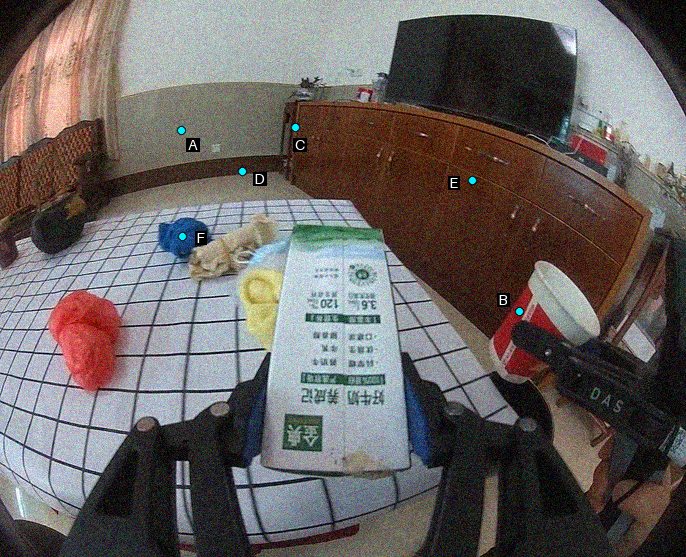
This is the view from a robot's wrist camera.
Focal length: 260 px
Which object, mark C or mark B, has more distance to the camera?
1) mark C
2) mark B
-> 1
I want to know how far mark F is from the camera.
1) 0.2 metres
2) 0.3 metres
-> 2
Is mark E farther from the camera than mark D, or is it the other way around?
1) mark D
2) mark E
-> 1
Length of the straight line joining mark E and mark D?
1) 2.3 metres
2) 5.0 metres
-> 1
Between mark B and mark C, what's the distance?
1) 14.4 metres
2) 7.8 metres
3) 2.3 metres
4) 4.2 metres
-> 3
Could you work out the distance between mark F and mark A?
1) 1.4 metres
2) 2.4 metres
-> 2
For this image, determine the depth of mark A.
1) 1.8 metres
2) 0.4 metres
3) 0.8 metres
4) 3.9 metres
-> 1
